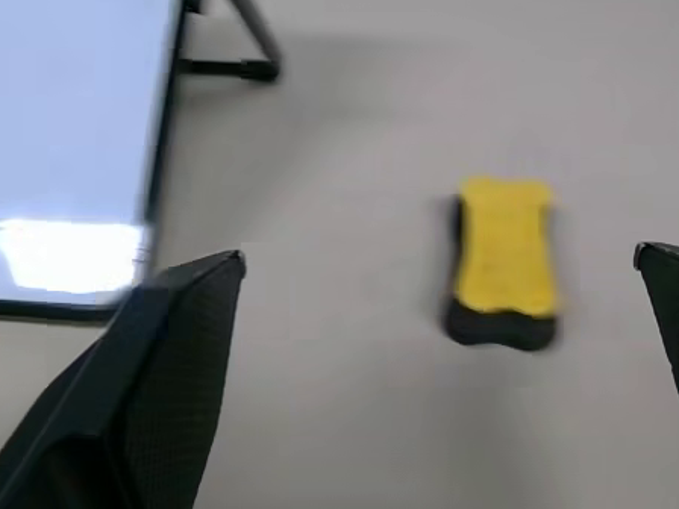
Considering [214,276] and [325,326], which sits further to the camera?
[325,326]

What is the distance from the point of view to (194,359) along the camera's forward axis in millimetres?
80

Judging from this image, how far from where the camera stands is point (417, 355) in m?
0.19

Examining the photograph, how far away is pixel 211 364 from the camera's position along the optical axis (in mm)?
87

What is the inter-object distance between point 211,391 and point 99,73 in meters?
0.15

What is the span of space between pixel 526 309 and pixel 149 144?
0.13 metres

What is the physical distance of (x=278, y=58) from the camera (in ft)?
0.96

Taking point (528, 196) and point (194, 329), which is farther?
point (528, 196)

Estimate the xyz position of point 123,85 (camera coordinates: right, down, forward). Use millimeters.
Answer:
(-71, -56, 198)

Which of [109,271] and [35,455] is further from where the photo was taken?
[109,271]

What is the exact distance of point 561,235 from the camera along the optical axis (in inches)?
8.78

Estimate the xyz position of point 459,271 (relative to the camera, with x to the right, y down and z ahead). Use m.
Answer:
(0.043, 0.006, 0.212)

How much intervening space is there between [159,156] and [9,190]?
1.83 inches

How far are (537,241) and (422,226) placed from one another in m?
0.05

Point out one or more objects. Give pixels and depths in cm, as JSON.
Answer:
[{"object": "eraser", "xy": [506, 255], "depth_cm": 20.1}]

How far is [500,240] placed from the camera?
0.677 feet

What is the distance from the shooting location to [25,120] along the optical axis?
0.638 ft

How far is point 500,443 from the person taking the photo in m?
0.17
